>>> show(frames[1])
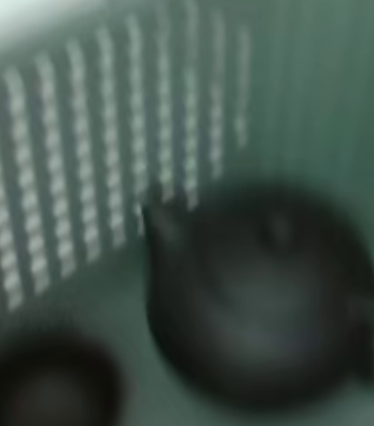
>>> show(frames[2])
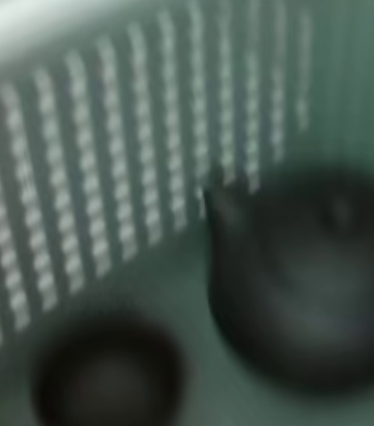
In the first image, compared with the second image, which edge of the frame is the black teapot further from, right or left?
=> Right
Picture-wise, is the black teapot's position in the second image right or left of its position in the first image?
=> Right
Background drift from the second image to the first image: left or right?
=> Left
